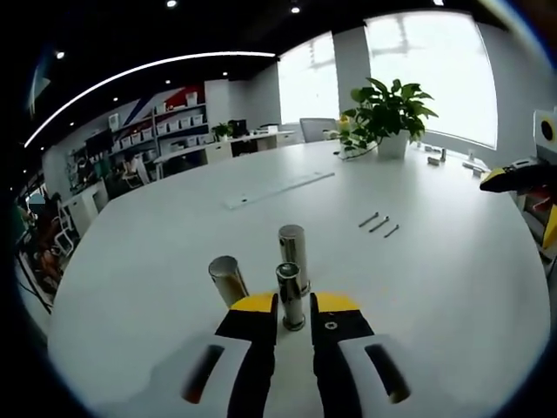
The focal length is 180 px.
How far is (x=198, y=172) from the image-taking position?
67.0 cm

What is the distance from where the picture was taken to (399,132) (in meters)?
0.57

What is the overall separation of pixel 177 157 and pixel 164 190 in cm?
360.1

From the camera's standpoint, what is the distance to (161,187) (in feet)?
1.81

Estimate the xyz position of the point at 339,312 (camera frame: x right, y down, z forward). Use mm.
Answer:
(24, 49, 78)

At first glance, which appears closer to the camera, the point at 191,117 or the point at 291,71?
the point at 291,71

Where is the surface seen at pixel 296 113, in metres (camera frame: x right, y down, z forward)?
(0.137, -2.130, 3.592)

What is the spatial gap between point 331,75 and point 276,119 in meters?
2.00

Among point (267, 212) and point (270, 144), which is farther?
point (270, 144)

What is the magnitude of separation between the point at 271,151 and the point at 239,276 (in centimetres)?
91.3

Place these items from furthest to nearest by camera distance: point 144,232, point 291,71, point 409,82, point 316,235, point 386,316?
point 291,71
point 409,82
point 144,232
point 316,235
point 386,316

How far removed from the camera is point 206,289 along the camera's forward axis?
0.536ft

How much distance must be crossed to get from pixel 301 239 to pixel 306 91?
151.74 inches

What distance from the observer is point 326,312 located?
0.257 ft

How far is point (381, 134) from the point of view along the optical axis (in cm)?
60.4

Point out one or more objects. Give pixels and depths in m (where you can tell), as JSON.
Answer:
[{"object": "short pin", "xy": [290, 287], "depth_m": 0.102}, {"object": "window", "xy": [434, 69]}]

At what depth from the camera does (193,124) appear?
4123 millimetres

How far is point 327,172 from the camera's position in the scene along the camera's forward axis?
0.49 m
